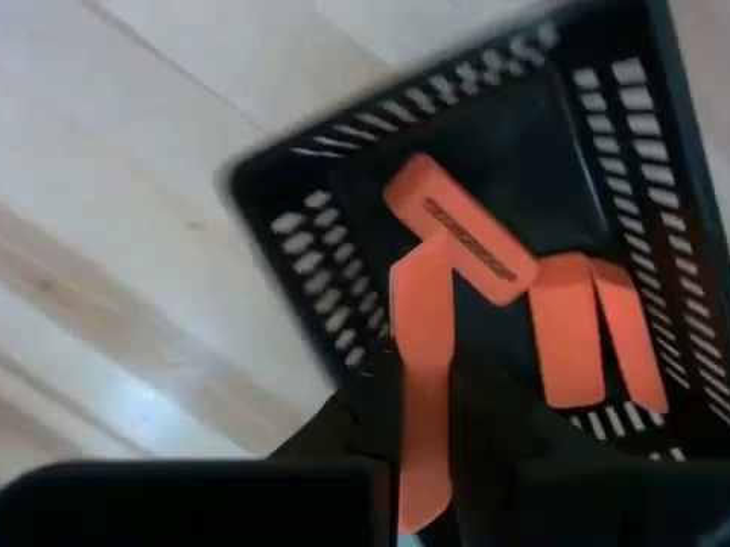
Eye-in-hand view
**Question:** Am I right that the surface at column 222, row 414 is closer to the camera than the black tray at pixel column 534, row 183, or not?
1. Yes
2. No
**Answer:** 2

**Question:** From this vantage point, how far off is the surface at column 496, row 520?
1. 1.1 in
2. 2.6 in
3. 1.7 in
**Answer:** 2

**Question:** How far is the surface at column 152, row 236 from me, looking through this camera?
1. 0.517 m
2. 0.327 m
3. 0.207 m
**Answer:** 3

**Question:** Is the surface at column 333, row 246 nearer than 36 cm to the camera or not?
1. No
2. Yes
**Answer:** 2

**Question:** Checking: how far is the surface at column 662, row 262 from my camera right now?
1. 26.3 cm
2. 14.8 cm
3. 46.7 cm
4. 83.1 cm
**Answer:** 2

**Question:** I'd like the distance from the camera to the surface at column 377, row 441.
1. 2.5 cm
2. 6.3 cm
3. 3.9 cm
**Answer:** 2

